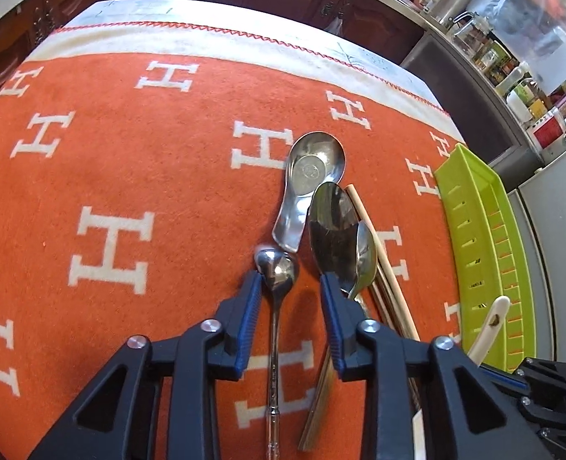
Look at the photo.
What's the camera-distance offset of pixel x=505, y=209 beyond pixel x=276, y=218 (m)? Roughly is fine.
0.08 metres

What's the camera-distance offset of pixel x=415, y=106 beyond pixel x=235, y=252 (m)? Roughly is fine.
0.17 metres

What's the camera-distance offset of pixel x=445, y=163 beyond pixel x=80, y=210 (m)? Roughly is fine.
0.12 metres

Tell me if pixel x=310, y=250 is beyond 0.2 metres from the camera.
no

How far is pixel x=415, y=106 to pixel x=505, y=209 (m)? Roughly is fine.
0.20 metres

